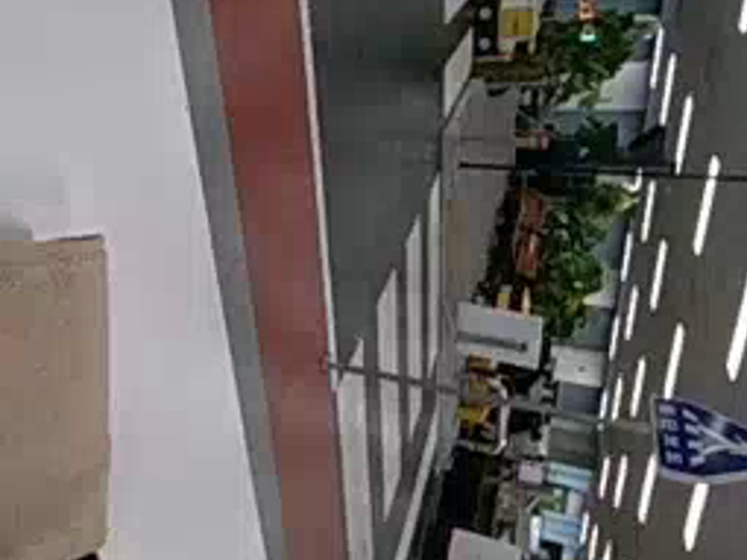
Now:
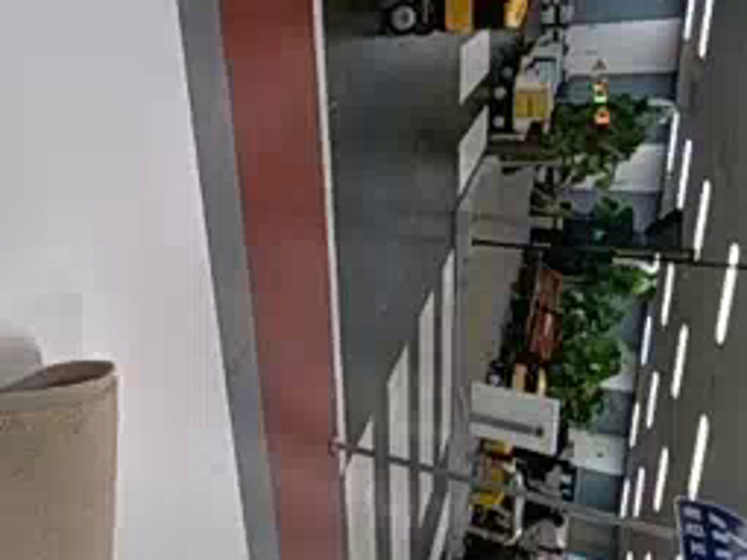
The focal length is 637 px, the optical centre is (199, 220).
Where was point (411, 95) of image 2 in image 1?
[395, 16]
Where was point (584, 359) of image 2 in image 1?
[567, 277]
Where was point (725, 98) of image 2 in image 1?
[710, 11]
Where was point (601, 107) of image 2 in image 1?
[587, 24]
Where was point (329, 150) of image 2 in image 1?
[313, 74]
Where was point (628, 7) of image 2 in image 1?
out of view
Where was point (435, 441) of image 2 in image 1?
[423, 358]
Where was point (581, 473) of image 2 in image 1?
[563, 386]
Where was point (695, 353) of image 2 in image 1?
[674, 265]
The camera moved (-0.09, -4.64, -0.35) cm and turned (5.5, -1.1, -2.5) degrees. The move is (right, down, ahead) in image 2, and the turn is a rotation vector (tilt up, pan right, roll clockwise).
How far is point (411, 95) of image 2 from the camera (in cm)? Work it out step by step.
Same point in image 1: (395, 16)
Lens distortion: small
Without the rotation = (395, 16) rotated by (-5.5, 1.1, 2.5) degrees = (411, 89)
Disparity in y = 89 − 95 = -6 px, too small to triangulate
Estimated depth ≈ 454.5 cm
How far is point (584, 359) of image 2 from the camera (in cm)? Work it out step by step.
Same point in image 1: (567, 277)
Lens distortion: small
Without the rotation = (567, 277) rotated by (-5.5, 1.1, 2.5) degrees = (585, 357)
Disparity in y = 357 − 359 = -2 px, too small to triangulate
Estimated depth ≈ 1010.5 cm
